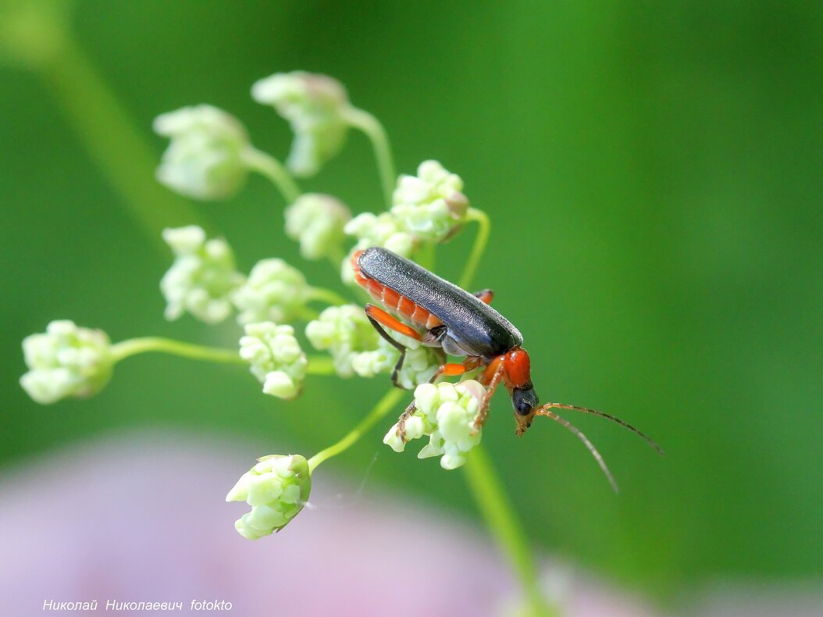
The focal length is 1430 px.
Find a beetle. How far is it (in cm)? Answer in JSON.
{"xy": [458, 337], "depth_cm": 7.0}
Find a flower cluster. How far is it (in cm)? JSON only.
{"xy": [282, 285], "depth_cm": 6.9}
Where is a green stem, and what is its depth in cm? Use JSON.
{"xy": [198, 353], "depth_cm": 7.0}
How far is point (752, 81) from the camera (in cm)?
9.9
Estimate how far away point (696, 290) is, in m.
0.096
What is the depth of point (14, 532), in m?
0.090
